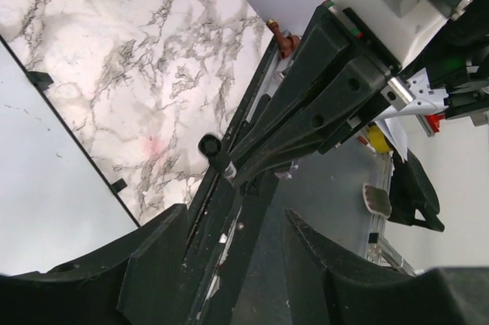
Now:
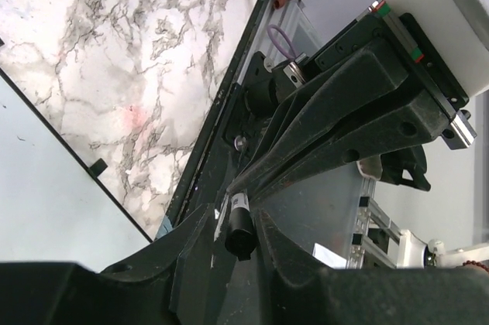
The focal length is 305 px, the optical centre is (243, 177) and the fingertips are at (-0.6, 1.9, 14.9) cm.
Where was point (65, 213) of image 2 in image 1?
[88, 221]
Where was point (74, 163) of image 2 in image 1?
[99, 180]
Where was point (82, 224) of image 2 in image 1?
[102, 232]
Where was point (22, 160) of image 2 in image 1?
[58, 173]
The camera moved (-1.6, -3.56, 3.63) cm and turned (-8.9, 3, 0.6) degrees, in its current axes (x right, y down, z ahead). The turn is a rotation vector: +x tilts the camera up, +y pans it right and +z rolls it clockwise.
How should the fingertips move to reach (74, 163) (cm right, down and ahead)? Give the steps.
Match in image 1: (99, 180)
Lens distortion: small
With the camera's turn undone = (99, 180) rotated by (8.9, -3, -0.6) degrees = (77, 133)
Shift in y = 133 - 163 = -30 px
Pixels from centre = 133 - 177 = -44 px
Depth = (focal length * move down - pixels from centre * move ahead) / shift = (305 * (-3.56) - (-44) * 3.63) / (-30) = (-1085.8 - (-159.72)) / (-30) = -926.08 / (-30) = 30.9 cm
Right of the camera ~ -17.3 cm
Down from the camera ~ -1.4 cm
From the fingertips = (right, down, depth) - fingertips = (-17.3, -1.4, 30.9) - (-0.6, 1.9, 14.9) = (-16.7, -3.3, 16.0) cm
Is that point where the fingertips would close? no
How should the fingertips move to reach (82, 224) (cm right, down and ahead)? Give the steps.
Match in image 1: (102, 232)
Lens distortion: small
With the camera's turn undone = (102, 232) rotated by (8.9, -3, -0.6) degrees = (85, 186)
Shift in y = 186 - 224 = -38 px
Pixels from centre = 186 - 177 = 9 px
Depth = (focal length * move down - pixels from centre * move ahead) / shift = (305 * (-3.56) - 9 * 3.63) / (-38) = (-1085.8 - 32.67) / (-38) = -1118.47 / (-38) = 29.4 cm
Right of the camera ~ -15.7 cm
Down from the camera ~ 4.7 cm
From the fingertips = (right, down, depth) - fingertips = (-15.7, 4.7, 29.4) - (-0.6, 1.9, 14.9) = (-15.1, 2.8, 14.5) cm
Is that point where the fingertips would close? no
